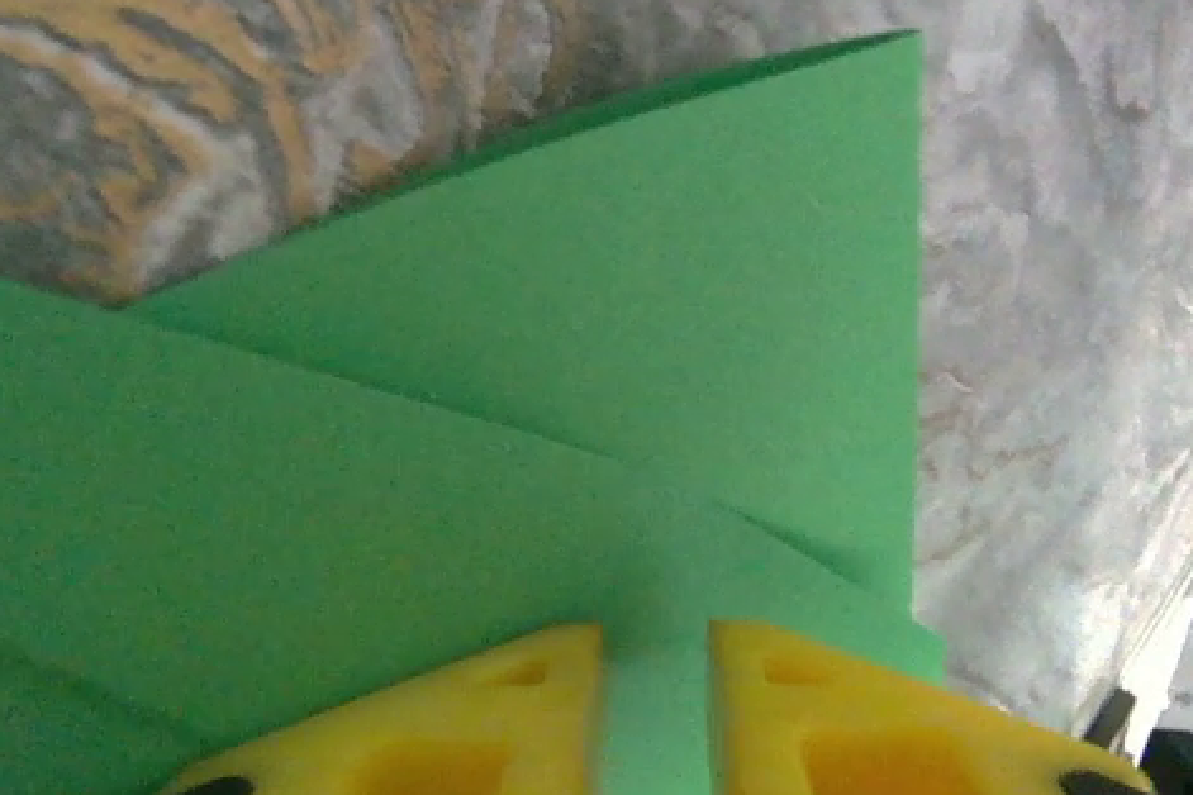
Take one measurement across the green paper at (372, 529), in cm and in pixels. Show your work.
Real span ≈ 2.3 cm
Opposite edges: (297, 718), (422, 405)
Span in pixels = √((422 - 297)² + (718 - 405)²) = 337 px
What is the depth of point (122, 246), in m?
0.053
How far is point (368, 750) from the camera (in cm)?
6.9
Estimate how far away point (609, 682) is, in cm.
8.7
